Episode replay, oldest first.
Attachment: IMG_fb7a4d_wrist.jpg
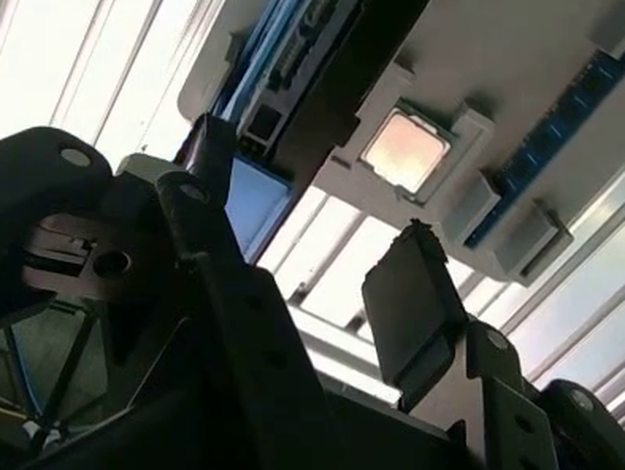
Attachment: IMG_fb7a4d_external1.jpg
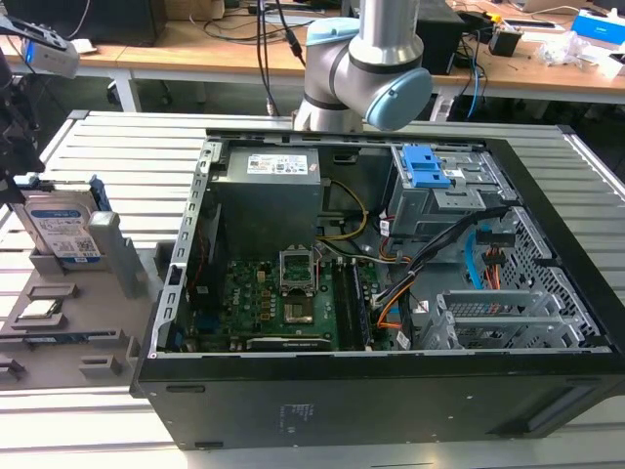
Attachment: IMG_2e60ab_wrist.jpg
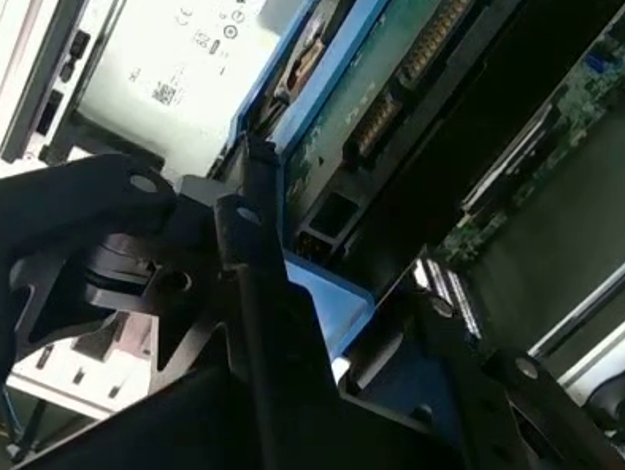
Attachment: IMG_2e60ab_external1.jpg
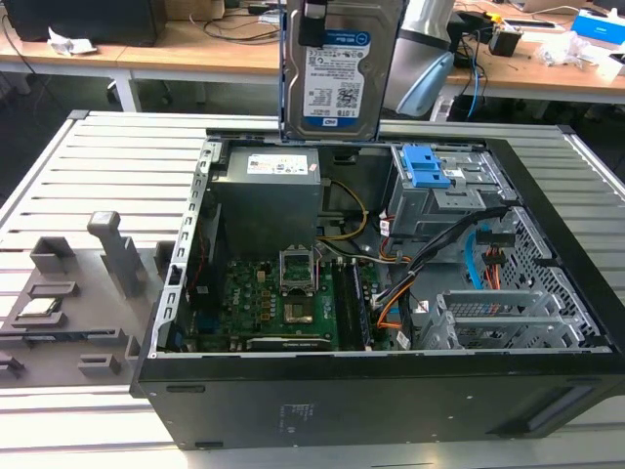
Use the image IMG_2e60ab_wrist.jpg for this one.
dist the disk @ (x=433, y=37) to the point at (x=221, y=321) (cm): 6.3
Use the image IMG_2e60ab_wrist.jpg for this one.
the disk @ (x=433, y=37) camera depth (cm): 11.3
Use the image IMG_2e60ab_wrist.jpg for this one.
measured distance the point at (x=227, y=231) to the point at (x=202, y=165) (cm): 23.9
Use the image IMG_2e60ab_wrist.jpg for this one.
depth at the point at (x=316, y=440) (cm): 7.2
